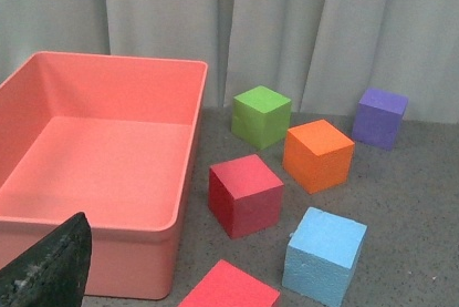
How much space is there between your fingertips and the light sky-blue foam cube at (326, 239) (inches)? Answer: 13 in
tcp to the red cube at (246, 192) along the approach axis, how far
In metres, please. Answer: 0.29 m
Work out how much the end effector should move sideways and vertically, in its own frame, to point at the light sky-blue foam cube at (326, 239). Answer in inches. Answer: 3 in to the right, then 8 in down
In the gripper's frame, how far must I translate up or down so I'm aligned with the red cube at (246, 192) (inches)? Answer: 8 in down
